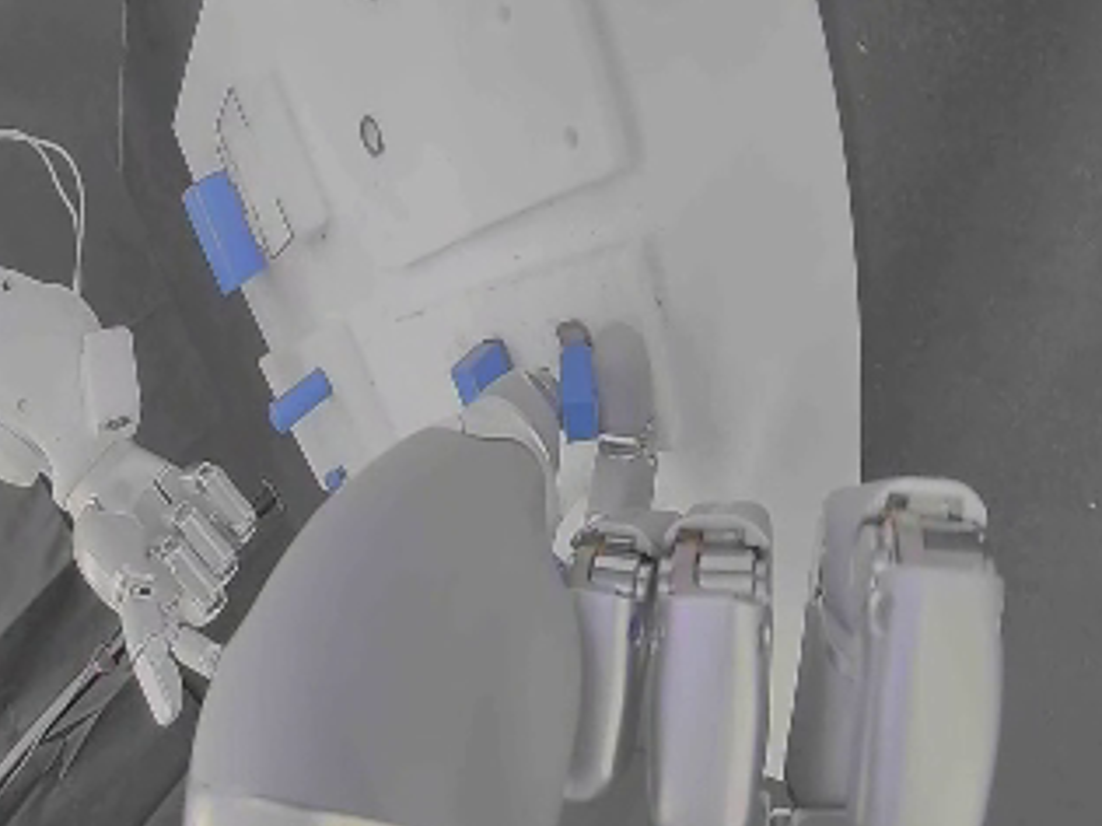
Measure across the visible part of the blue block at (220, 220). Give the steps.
True span: about 6.0 cm
Opposite edges: (202, 178), (246, 281)
Span in the image = sqrt((246 - 202)^2 + (281 - 178)^2) = 112 px
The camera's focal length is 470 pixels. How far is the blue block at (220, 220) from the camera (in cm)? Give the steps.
Distance = focal length * true span / span in the image = 470 * 6.0 / 112 = 25.2 cm
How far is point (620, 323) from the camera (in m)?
0.13
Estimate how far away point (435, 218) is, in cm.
15.1
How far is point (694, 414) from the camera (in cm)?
13.4
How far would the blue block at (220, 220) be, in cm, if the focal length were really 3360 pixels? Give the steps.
Distance = focal length * true span / span in the image = 3360 * 6.0 / 112 = 180.0 cm
